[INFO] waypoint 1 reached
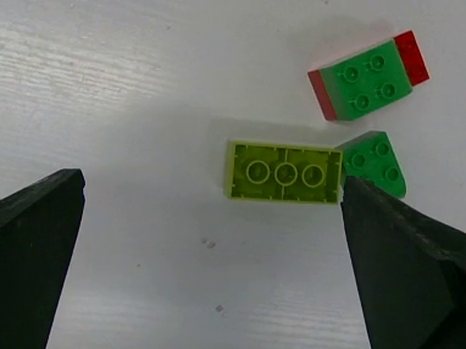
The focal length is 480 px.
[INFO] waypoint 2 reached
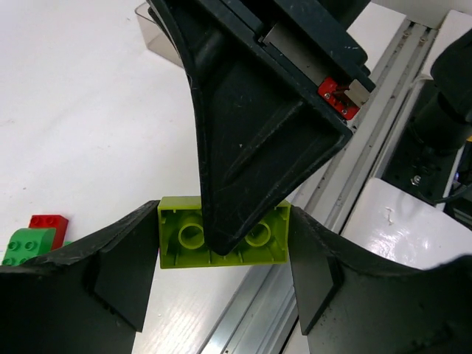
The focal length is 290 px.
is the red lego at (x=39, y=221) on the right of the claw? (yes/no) No.
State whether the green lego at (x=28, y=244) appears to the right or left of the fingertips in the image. Left.
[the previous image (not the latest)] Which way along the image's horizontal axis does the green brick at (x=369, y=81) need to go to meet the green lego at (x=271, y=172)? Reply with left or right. Left.
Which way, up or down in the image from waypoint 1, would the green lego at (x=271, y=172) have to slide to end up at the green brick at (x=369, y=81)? Up.
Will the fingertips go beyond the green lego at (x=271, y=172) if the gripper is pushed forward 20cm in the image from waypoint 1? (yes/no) Yes.
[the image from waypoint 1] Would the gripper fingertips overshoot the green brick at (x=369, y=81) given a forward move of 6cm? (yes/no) No.
